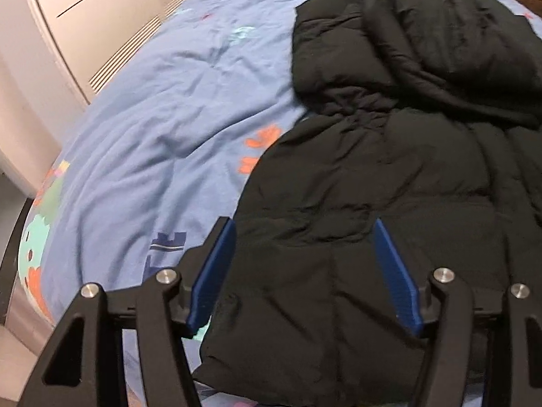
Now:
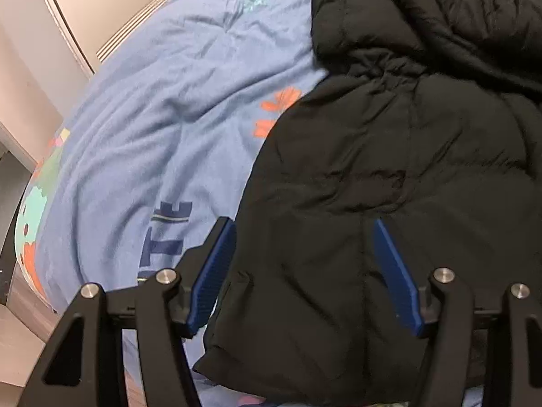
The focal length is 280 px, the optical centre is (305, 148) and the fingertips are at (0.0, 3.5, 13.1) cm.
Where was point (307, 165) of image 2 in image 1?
[285, 201]
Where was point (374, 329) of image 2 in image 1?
[344, 341]
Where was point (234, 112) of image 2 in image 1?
[222, 148]
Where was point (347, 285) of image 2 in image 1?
[320, 303]
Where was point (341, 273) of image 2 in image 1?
[315, 294]
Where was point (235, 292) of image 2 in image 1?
[225, 311]
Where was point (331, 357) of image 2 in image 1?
[308, 365]
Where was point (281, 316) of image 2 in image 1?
[265, 330]
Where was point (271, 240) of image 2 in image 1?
[254, 266]
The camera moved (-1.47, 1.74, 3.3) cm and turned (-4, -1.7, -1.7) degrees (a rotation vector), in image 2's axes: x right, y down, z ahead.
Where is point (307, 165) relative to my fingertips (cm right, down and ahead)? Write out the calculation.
In image 1: (285, 201)
Lens distortion: small
Without the rotation = (285, 201) rotated by (4, 1.7, 1.7) degrees = (292, 180)
Parallax in x = 292 − 307 = -15 px
Pixels from centre = 292 − 305 = -13 px
Depth = (focal length × move right − pixels from centre × move ahead) ÷ parallax = (280 × (-1.47) − (-13) × 3.3) ÷ (-15) = (-411.6 − (-42.9)) ÷ (-15) = -368.7 ÷ (-15) = 24.6 cm
Right of the camera = (x − centre x) × depth ÷ focal length = (307 − 305) × 24.6 ÷ 280 = 0.2 cm
Down from the camera = (y − centre y) × depth ÷ focal length = (165 − 148) × 24.6 ÷ 280 = 1.5 cm
Offset = (right, down, depth) − fingertips = (0.2, 1.5, 24.6) − (0.0, 3.5, 13.1) = (0.2, -2.0, 11.5) cm
Between the fingers? no
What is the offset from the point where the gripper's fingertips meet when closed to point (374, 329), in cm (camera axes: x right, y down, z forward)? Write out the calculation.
In image 1: (344, 341)
Lens distortion: too large to triangulate
Depth by eye ≈ 15.4 cm
Right of the camera ≈ 4.6 cm
Down from the camera ≈ 12.0 cm
Offset = (right, down, depth) − fingertips = (4.6, 12.0, 15.4) − (0.0, 3.5, 13.1) = (4.6, 8.5, 2.3) cm
Between the fingers? no
